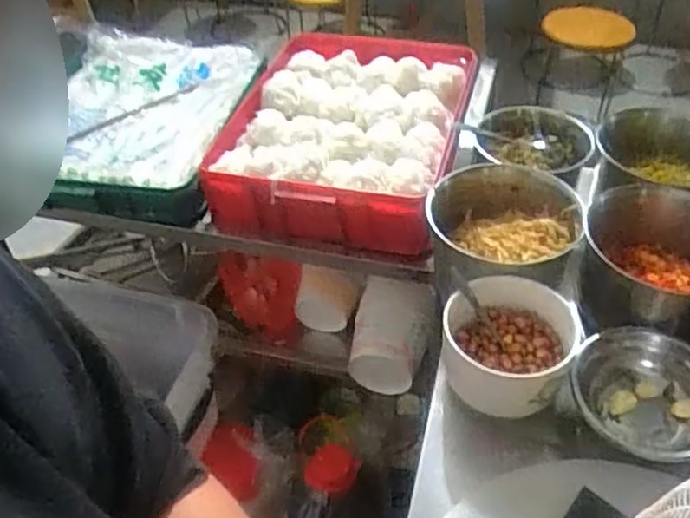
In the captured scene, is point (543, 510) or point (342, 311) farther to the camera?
point (342, 311)

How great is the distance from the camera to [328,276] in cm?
124.4

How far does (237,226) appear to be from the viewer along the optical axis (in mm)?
1106

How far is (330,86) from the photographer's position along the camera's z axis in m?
1.244

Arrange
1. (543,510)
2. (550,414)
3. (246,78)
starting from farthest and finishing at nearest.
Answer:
(246,78)
(550,414)
(543,510)

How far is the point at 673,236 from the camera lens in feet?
2.752

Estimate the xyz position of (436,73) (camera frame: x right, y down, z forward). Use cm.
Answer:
(16.8, -34.2, 124.9)

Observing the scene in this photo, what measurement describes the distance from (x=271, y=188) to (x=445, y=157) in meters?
0.271

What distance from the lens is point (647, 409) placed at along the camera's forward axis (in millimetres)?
728

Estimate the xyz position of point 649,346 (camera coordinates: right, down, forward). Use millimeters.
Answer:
(327, 94, 730)

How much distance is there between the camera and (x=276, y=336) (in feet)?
4.241

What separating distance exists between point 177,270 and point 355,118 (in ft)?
1.590

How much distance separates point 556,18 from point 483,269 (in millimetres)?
1760

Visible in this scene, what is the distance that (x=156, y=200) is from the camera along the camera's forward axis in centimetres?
106.0

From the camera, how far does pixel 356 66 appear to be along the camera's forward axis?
1308 millimetres

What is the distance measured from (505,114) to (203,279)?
2.229 feet

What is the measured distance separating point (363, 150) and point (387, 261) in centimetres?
19.6

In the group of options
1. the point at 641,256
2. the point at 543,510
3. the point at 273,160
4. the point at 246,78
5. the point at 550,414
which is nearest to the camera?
the point at 543,510

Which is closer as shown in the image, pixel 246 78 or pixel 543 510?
pixel 543 510

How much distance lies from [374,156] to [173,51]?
23.07 inches

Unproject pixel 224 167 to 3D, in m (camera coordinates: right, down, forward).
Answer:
(-0.187, -0.142, 1.061)

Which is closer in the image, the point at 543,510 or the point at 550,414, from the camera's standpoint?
the point at 543,510

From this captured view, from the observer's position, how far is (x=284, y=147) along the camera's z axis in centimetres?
106.2
